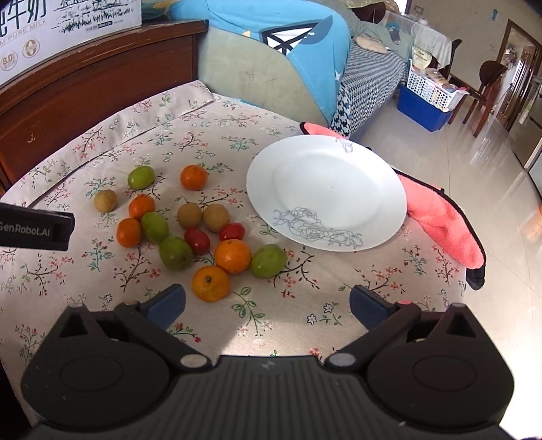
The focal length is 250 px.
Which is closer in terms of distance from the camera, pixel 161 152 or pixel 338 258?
pixel 338 258

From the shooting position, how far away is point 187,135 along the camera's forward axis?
37.4 cm

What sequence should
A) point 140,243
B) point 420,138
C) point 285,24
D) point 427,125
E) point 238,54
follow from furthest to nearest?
1. point 427,125
2. point 420,138
3. point 238,54
4. point 285,24
5. point 140,243

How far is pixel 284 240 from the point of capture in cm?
25.9

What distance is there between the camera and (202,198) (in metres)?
0.287

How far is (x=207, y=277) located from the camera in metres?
0.197

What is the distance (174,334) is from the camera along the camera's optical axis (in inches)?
7.38

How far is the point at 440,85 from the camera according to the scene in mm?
1116

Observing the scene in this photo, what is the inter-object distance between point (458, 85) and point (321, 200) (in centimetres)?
214.1

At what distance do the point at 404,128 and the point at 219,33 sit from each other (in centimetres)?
131.7

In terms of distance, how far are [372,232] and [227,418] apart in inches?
10.03

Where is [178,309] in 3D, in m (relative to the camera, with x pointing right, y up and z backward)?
(-0.042, -0.039, -0.111)

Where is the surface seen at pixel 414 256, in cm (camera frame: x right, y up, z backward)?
(18.2, -3.5, -27.1)

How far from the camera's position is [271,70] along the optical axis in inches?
16.14

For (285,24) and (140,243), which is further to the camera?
(285,24)

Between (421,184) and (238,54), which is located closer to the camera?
(421,184)

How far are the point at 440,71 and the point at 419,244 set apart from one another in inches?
95.45

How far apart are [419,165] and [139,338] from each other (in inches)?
51.13

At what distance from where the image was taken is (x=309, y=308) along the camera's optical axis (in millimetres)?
217

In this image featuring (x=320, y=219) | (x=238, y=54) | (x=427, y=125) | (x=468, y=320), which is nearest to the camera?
(x=468, y=320)

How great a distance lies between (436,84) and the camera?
112.3 centimetres

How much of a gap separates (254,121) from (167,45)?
0.240 meters

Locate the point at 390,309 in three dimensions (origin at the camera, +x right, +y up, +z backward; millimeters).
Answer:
(48, -32, -87)
